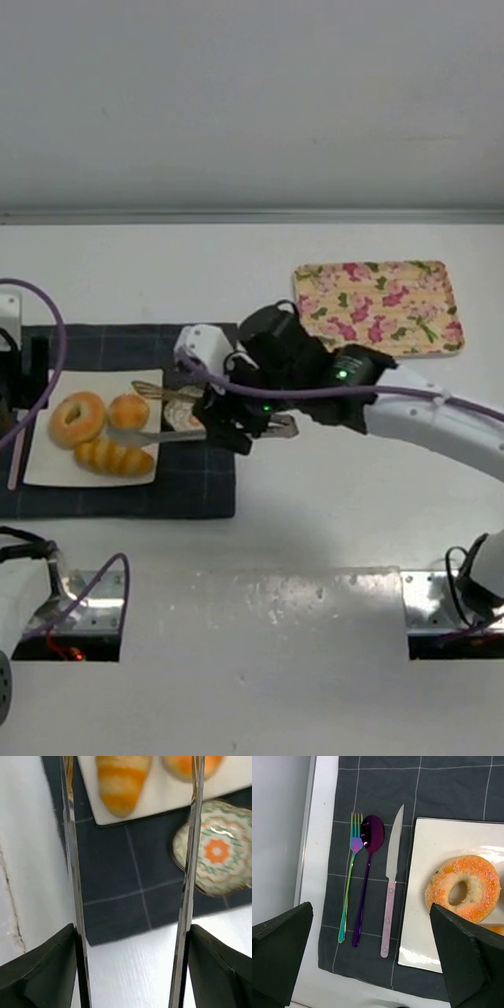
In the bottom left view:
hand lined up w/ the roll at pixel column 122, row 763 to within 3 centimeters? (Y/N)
Y
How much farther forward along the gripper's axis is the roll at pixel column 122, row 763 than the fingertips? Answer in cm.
Approximately 20.0 centimeters.
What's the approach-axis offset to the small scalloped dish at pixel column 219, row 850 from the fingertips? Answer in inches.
It's 6.1 inches.
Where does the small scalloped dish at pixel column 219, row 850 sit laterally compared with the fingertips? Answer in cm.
Approximately 9.5 centimeters to the right.
